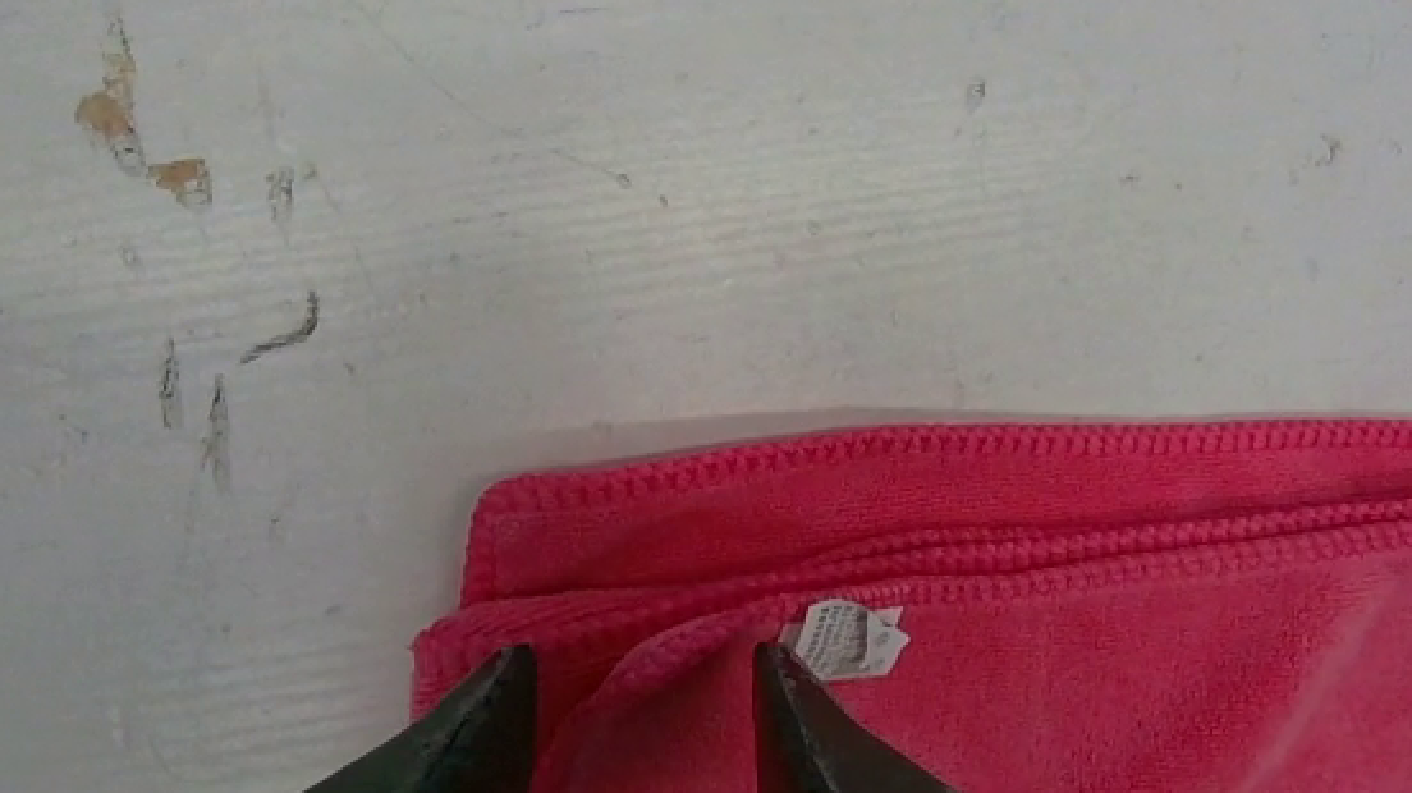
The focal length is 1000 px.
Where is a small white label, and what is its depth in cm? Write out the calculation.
Location: (847, 638)
Opposite edges: (844, 599), (844, 679)
Apparent size = 679 − 599 = 80 px
Physical size ≈ 1.4 cm
Depth = focal length × physical size / apparent size = 1000 × 1.4 / 80 = 17.5 cm
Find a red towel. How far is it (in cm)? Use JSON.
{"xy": [1200, 638], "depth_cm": 19.3}
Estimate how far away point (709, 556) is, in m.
0.176
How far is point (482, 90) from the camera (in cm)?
16.2
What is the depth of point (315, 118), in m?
0.158
